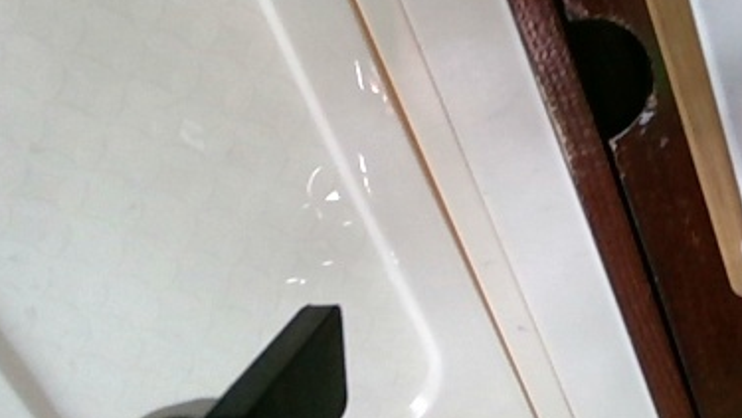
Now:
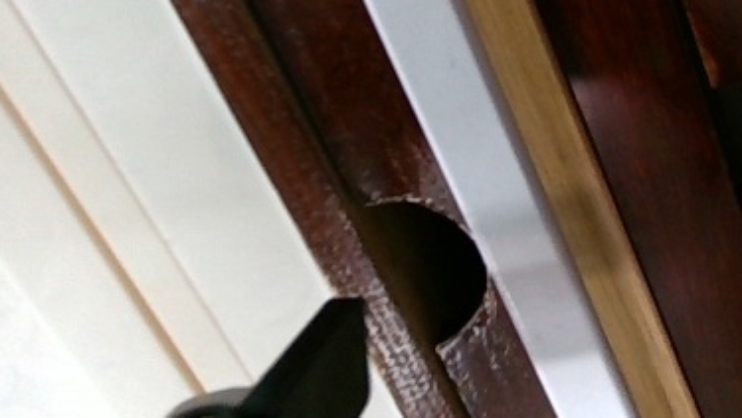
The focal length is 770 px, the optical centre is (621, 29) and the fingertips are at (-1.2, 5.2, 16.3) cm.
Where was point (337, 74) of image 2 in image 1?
out of view
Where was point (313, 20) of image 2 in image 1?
out of view
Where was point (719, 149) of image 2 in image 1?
out of view
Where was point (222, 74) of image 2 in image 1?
out of view
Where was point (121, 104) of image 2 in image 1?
out of view
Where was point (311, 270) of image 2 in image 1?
[526, 71]
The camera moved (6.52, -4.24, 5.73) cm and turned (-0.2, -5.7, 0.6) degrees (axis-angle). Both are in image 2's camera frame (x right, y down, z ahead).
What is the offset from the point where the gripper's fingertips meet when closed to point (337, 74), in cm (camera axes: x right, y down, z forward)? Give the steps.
Match in image 1: out of view, so can't triangulate
Estimated depth ≈ 16.0 cm
Right of the camera = (x - centre x) · depth / focal length = (337 - 621) · 16.0 / 770 = -5.9 cm
Down from the camera = (y - centre y) · depth / focal length = (74 - 29) · 16.0 / 770 = 0.9 cm
Offset = (right, down, depth) - fingertips = (-5.9, 0.9, 16.0) - (-1.2, 5.2, 16.3) = (-4.7, -4.3, -0.3) cm
Between the fingers? no
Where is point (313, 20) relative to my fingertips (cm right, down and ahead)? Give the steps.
Match in image 1: out of view, so can't triangulate
Estimated depth ≈ 15.6 cm
Right of the camera = (x - centre x) · depth / focal length = (313 - 621) · 15.6 / 770 = -6.2 cm
Down from the camera = (y - centre y) · depth / focal length = (20 - 29) · 15.6 / 770 = -0.2 cm
Offset = (right, down, depth) - fingertips = (-6.2, -0.2, 15.6) - (-1.2, 5.2, 16.3) = (-5.0, -5.4, -0.7) cm
Between the fingers? no
